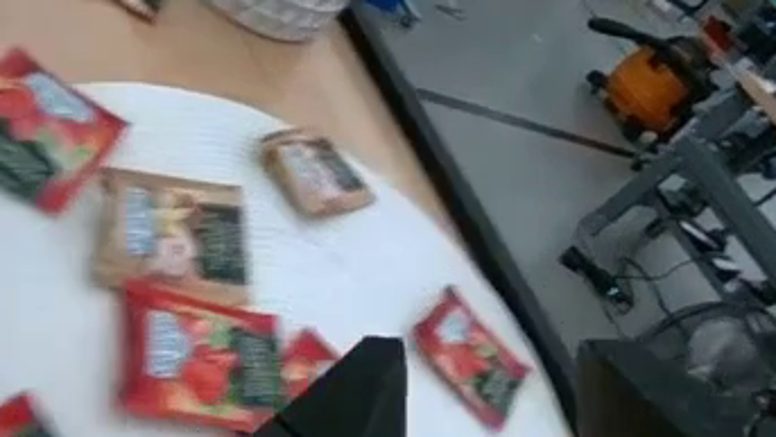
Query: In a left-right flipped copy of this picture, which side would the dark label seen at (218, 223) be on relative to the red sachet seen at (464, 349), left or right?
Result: Right
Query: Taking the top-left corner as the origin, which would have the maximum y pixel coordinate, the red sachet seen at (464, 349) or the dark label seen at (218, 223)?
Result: The red sachet
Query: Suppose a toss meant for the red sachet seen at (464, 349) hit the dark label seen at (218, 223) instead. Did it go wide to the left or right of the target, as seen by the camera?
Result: Left
